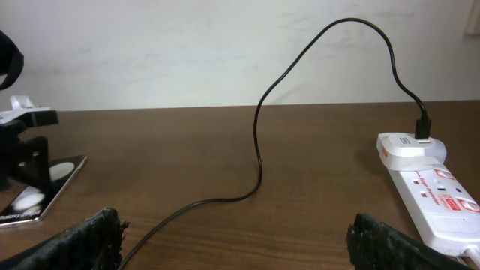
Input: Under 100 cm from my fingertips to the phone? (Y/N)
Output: Y.
